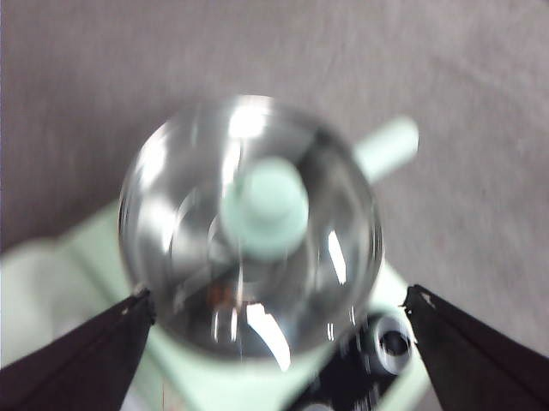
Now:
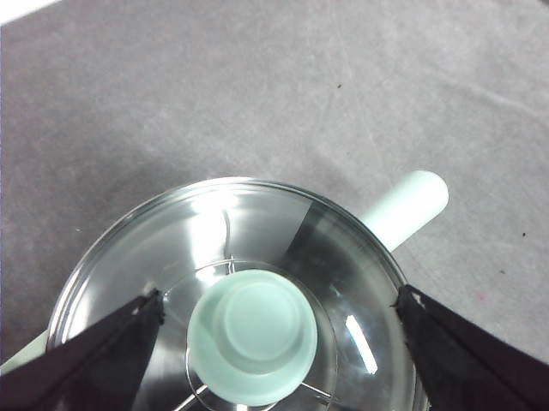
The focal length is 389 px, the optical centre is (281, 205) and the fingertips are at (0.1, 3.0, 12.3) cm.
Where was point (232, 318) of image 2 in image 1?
[255, 190]
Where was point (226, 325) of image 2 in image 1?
[251, 194]
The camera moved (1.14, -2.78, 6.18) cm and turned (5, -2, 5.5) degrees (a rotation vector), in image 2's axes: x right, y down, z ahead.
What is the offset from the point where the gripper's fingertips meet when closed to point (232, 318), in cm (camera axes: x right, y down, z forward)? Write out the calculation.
In image 1: (255, 190)
Lens distortion: small
With the camera's turn undone = (255, 190) rotated by (-5, 2, -5.5) degrees = (269, 226)
Disparity in y = 226 - 318 = -92 px
Pixels from centre = 226 - 205 = 21 px
Depth = (focal length * move down - pixels from centre * move ahead) / disparity = (389 * (-2.78) - 21 * 6.18) / (-92) = (-1081.42 - 129.78) / (-92) = -1211.2 / (-92) = 13.2 cm
Right of the camera = (x - centre x) * depth / focal length = (232 - 281) * 13.2 / 389 = -1.7 cm
Down from the camera = (y - centre y) * depth / focal length = (318 - 205) * 13.2 / 389 = 3.8 cm
From the fingertips = (right, down, depth) - fingertips = (-1.7, 3.8, 13.2) - (0.1, 3.0, 12.3) = (-1.8, 0.8, 0.9) cm
Between the fingers? maybe
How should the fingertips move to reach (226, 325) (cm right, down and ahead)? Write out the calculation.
In image 1: (251, 194)
Lens distortion: small
With the camera's turn undone = (251, 194) rotated by (-5, 2, -5.5) degrees = (265, 230)
Disparity in y = 230 - 325 = -95 px
Pixels from centre = 230 - 205 = 25 px
Depth = (focal length * move down - pixels from centre * move ahead) / disparity = (389 * (-2.78) - 25 * 6.18) / (-95) = (-1081.42 - 154.5) / (-95) = -1235.92 / (-95) = 13.0 cm
Right of the camera = (x - centre x) * depth / focal length = (226 - 281) * 13.0 / 389 = -1.8 cm
Down from the camera = (y - centre y) * depth / focal length = (325 - 205) * 13.0 / 389 = 4.0 cm
From the fingertips = (right, down, depth) - fingertips = (-1.8, 4.0, 13.0) - (0.1, 3.0, 12.3) = (-1.9, 1.0, 0.7) cm
Between the fingers? maybe
